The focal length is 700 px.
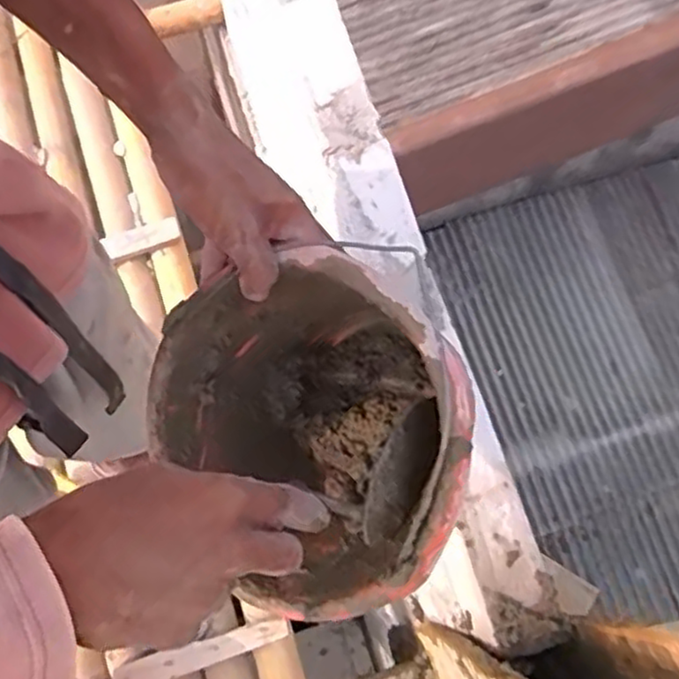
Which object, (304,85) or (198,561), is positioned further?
(304,85)

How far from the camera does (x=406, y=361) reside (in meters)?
0.583

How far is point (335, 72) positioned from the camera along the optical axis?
839mm

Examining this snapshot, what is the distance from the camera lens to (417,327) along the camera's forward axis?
416mm

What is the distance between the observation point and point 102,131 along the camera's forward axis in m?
1.390

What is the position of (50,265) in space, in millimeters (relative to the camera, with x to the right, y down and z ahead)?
(-206, -53, 500)

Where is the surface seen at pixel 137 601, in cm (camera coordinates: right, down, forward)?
(-9.2, 11.9, 31.9)

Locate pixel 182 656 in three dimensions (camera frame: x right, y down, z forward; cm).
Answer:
(-24.3, 49.2, 108.9)

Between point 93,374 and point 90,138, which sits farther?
point 90,138

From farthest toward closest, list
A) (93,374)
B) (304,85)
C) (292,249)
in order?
(304,85) > (93,374) > (292,249)

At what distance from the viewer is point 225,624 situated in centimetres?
113.6

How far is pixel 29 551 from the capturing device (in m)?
0.295

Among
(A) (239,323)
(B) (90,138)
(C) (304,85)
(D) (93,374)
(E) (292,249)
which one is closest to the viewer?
(E) (292,249)

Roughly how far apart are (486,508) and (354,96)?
1.614 ft

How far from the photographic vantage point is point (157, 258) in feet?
4.346

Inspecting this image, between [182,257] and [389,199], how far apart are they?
64.0cm

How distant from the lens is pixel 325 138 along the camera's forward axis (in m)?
0.811

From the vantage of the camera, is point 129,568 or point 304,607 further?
point 304,607

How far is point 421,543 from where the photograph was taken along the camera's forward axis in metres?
0.421

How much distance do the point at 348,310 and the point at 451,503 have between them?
0.754ft

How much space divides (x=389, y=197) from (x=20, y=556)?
0.598 metres

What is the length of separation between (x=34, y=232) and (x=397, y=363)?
0.292m

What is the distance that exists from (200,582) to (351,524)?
235 millimetres
